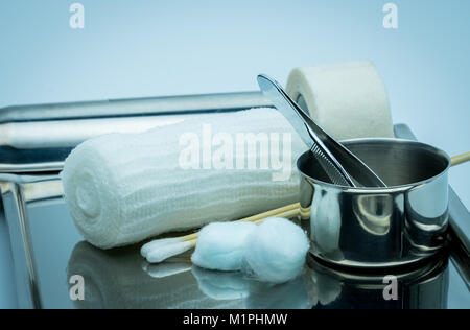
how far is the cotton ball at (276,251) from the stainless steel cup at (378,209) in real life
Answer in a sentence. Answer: It comes to 39 mm.
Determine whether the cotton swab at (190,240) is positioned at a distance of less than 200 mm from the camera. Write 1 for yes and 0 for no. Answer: 0
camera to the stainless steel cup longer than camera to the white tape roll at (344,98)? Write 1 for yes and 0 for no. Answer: 0
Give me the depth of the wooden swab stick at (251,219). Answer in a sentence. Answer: I'd say 424 mm.
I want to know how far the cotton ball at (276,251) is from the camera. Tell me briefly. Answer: Approximately 378 mm.
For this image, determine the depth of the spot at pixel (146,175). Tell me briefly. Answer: 411 mm from the camera.
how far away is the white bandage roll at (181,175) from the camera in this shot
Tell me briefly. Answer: Estimated at 417 mm.
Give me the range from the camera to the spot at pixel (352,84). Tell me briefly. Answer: Close to 479 mm.
